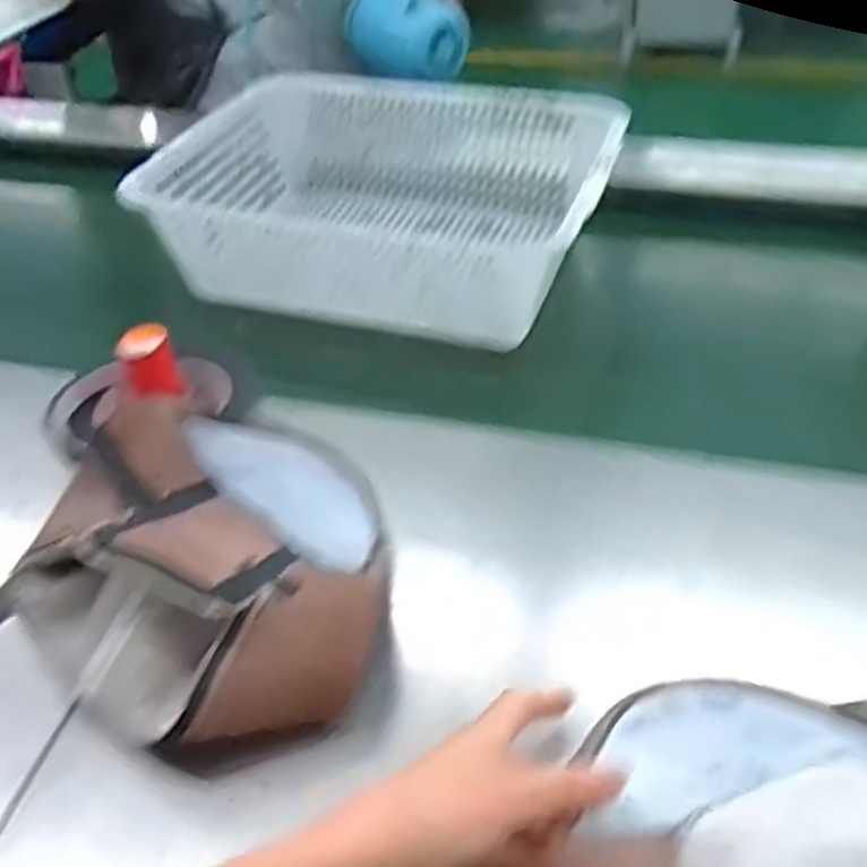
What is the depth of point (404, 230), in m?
0.791
